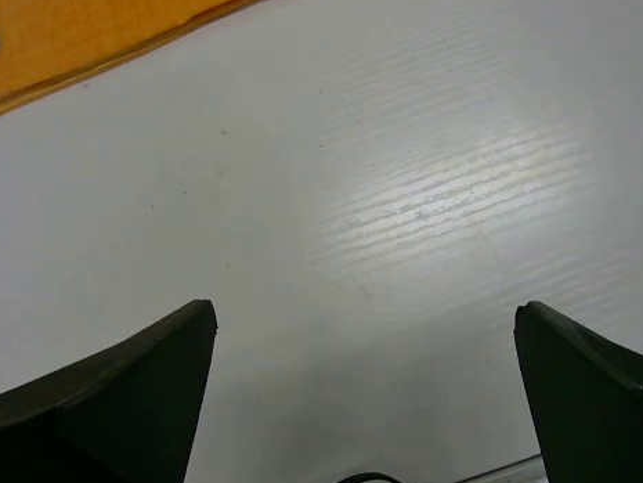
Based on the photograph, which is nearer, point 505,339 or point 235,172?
point 505,339

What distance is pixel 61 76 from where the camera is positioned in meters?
0.280

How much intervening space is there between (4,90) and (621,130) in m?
0.300

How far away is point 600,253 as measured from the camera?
0.756 ft

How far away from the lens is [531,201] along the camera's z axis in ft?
0.780

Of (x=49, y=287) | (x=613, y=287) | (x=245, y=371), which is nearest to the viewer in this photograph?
(x=613, y=287)

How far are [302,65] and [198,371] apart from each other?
6.75 inches

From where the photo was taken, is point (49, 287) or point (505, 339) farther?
point (49, 287)

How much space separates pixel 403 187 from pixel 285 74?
8.0cm

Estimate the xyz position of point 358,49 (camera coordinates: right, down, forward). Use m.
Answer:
(0.018, -0.092, 0.258)

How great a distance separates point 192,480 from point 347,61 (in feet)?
0.684

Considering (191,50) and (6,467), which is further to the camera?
(191,50)

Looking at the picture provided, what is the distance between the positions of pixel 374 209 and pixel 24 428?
19.3 centimetres

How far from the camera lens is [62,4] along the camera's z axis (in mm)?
282

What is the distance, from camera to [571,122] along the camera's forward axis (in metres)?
0.237

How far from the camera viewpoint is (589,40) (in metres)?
0.238

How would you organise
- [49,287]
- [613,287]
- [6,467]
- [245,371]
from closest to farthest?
[6,467]
[613,287]
[245,371]
[49,287]

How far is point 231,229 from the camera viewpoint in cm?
26.3

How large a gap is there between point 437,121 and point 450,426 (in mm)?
139

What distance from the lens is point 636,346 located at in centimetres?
22.5

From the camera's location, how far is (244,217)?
262 millimetres

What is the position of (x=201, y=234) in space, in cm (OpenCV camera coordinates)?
(-5.7, -0.3, 26.5)

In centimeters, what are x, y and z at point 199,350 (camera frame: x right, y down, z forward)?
(-3.0, 2.7, 14.0)
